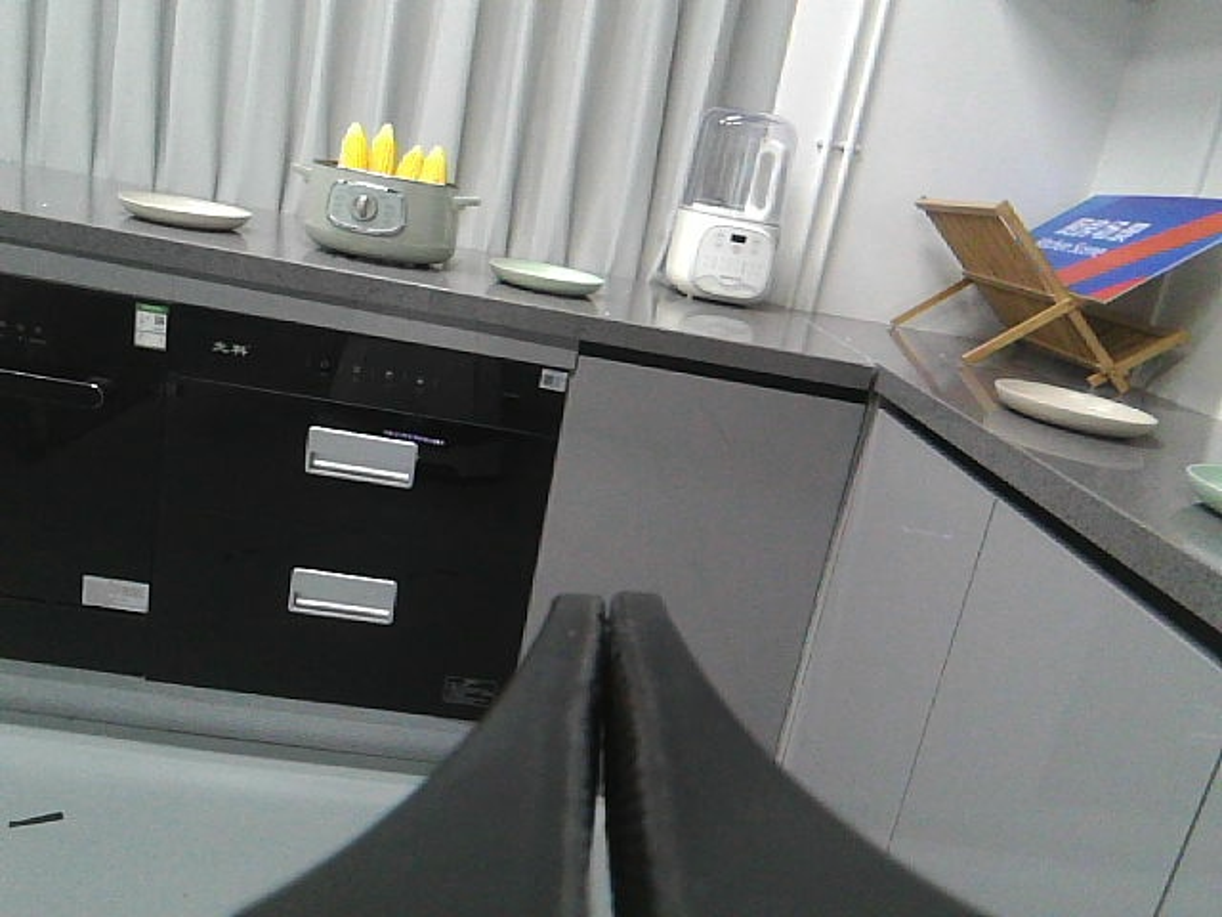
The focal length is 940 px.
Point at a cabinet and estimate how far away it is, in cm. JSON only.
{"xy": [697, 535], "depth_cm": 151.7}
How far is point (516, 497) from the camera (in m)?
1.50
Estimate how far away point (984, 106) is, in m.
1.96
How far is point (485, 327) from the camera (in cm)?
141.1
